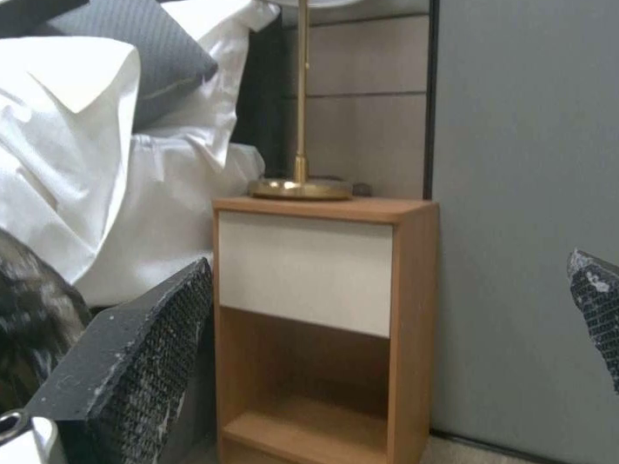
What margin of depth does point (391,171) have over point (523,25)? (Unit: cm)
16.9
How far does the camera sit from point (446,321)? (Unit: cm)
106.2
Depth comparison between point (104,275) and point (391,86): which is farther?
point (391,86)
